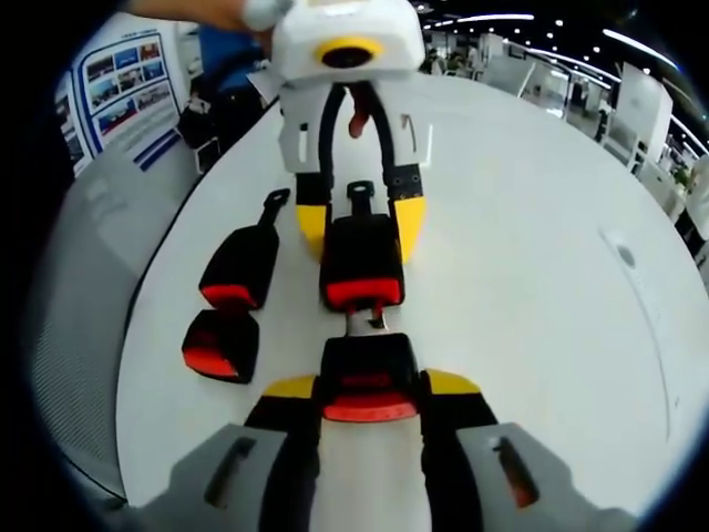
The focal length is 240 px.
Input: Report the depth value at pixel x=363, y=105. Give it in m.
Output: About 0.138 metres.
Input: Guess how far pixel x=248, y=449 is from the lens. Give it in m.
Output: About 0.049 metres.
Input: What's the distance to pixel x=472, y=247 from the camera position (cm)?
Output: Estimated at 17.9 centimetres.
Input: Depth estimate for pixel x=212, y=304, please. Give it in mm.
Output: Maybe 148 millimetres.
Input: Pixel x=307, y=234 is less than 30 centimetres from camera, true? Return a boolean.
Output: True
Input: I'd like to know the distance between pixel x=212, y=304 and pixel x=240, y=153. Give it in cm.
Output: Best guess: 37.5 centimetres.
